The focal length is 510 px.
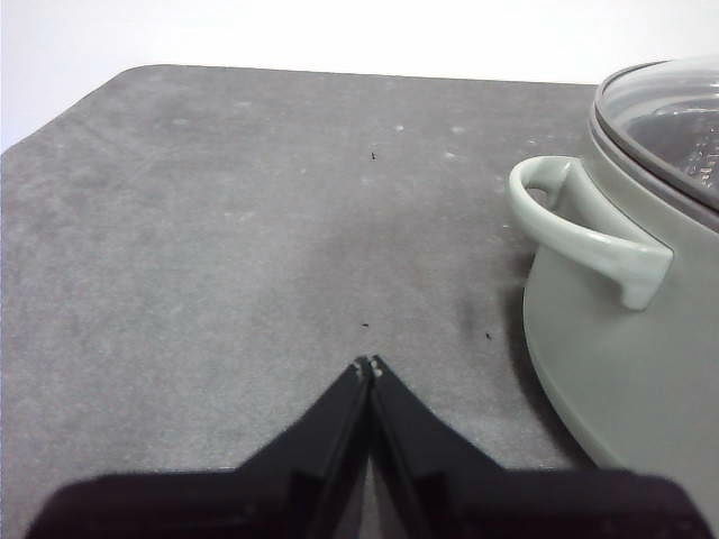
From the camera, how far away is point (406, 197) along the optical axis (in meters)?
0.435

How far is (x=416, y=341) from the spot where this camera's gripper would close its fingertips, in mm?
164

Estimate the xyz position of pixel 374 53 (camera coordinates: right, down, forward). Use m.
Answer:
(0.009, -0.299, 0.705)

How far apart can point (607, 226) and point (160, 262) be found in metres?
0.279

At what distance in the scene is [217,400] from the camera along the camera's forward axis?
255 millimetres

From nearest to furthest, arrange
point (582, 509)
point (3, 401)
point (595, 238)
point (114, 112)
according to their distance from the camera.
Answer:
1. point (582, 509)
2. point (595, 238)
3. point (3, 401)
4. point (114, 112)

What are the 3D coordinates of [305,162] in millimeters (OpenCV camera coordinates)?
(-59, -102, 481)

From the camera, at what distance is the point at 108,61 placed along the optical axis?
28.45 inches

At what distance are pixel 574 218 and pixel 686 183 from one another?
1.83 inches

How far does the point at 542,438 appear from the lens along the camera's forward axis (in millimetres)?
244

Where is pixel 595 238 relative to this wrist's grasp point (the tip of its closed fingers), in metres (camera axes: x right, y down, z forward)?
(0.078, -0.038, 0.042)

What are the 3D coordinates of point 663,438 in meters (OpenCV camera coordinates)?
(0.106, 0.061, 0.184)

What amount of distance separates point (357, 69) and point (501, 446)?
60.6 cm

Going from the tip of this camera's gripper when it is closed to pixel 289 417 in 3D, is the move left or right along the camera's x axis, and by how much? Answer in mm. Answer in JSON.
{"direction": "left", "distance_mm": 38}

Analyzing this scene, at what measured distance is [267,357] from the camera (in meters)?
0.279

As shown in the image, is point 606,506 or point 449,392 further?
point 449,392

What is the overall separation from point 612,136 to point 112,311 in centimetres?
28.0

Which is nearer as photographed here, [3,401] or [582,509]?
[582,509]

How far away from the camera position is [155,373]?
0.880ft

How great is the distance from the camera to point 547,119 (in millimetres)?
593

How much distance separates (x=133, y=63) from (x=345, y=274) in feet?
1.892

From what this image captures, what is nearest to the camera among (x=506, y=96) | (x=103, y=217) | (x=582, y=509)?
(x=582, y=509)

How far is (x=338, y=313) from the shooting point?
0.311m

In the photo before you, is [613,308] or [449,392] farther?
[449,392]

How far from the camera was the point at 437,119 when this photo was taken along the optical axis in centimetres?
58.5

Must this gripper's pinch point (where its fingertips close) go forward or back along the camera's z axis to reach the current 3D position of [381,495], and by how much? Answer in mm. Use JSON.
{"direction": "back", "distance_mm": 27}

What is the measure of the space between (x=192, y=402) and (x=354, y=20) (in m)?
0.589
